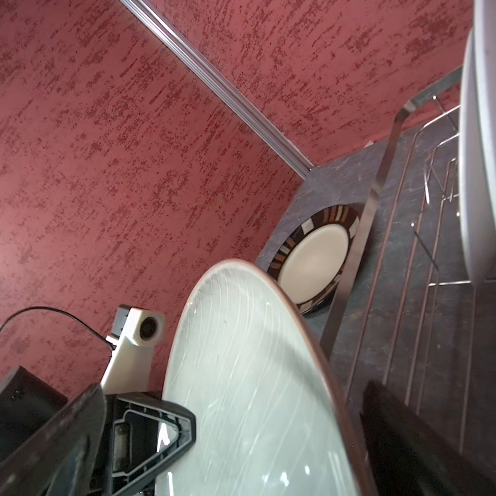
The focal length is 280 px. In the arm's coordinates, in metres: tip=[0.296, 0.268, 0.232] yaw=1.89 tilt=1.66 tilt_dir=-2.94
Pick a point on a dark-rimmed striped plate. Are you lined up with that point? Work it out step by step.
Dark-rimmed striped plate: at (313, 253)
Going straight down, the gripper lands at: (295, 446)
Gap right in the image ≈ 0.023 m
Gap up in the image ≈ 0.385 m
Image right, in the arm's axes = (cos(yaw), sin(yaw)) = (cos(1.89), sin(1.89)) = (-0.314, 0.949)
Image up, in the arm's axes = (-sin(yaw), cos(yaw)) = (-0.949, -0.314)
Move = gap right × image right + gap up × image up = 0.023 × (-0.314, 0.949) + 0.385 × (-0.949, -0.314) = (-0.373, -0.099) m
Goal = tip + move = (0.296, 0.268) + (-0.373, -0.099) = (-0.077, 0.169) m
Length of the move = √((-0.373)² + (-0.099)²) = 0.386 m
Lined up (within 0.02 m)? 0.386 ≥ 0.02, so no
